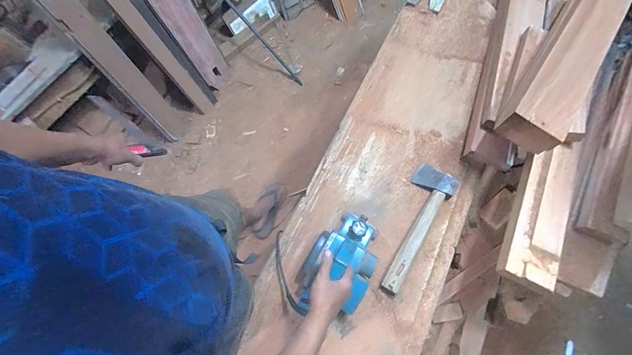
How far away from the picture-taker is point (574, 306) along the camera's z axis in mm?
1425

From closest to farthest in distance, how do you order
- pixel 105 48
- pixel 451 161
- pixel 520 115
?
1. pixel 520 115
2. pixel 451 161
3. pixel 105 48

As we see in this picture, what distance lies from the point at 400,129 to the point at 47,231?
844mm

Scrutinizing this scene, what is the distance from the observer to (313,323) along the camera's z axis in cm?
53.9

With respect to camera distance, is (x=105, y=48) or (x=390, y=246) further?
(x=105, y=48)

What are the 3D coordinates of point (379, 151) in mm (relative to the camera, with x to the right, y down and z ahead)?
(183, -75, 896)

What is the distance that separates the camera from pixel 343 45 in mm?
1800

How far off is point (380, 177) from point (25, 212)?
0.750 m

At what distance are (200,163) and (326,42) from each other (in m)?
0.992

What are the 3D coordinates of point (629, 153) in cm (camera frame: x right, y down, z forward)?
(89.6, -6.8, 89.3)

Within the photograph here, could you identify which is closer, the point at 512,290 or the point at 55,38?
the point at 512,290

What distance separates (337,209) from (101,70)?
1.214 metres

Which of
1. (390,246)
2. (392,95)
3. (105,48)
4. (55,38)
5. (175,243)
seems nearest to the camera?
(175,243)

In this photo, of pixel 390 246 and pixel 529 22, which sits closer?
pixel 390 246

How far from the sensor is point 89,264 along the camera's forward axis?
0.245m

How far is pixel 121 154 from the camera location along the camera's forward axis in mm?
652

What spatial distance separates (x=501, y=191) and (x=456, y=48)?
1.608 feet

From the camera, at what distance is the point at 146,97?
161.1 centimetres

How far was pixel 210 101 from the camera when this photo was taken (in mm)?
1611

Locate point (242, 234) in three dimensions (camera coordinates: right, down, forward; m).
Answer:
(-0.322, 0.249, 1.369)

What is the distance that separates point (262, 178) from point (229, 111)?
422mm

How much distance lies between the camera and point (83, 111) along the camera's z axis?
1.440 meters

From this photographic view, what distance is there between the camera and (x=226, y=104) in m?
1.679
